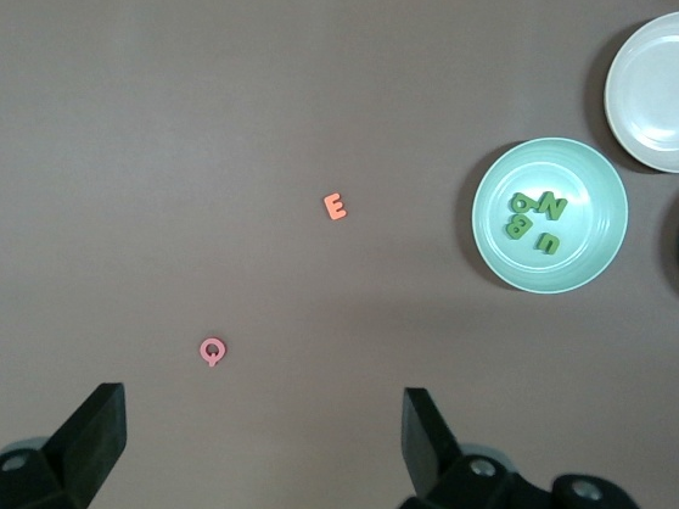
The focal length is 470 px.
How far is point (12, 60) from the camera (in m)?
0.610
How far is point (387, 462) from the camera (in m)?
0.644
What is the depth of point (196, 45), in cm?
60.8
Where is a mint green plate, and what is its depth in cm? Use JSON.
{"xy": [567, 168], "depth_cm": 61.1}
